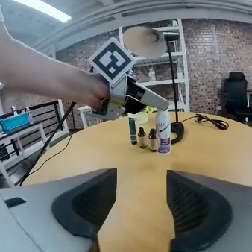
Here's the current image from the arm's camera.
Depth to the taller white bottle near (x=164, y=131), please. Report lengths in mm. 263 mm
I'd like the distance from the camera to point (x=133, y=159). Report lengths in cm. 36.8 cm
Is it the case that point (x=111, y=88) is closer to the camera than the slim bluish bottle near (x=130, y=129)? Yes
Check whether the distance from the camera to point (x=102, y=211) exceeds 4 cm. Yes
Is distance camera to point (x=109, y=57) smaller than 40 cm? Yes
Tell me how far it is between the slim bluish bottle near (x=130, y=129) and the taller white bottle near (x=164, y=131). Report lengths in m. 0.202 m
